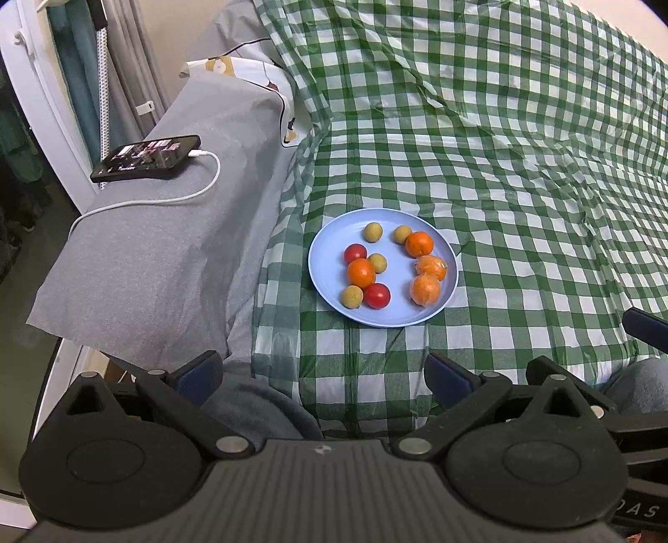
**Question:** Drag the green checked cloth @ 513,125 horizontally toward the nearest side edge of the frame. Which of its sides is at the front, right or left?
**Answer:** Right

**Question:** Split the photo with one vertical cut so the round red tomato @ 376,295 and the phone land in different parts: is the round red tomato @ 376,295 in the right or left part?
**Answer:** Right

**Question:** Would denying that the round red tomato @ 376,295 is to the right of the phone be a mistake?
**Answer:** Yes

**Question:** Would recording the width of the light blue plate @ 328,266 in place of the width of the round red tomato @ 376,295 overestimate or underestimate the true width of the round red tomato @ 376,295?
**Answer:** Overestimate

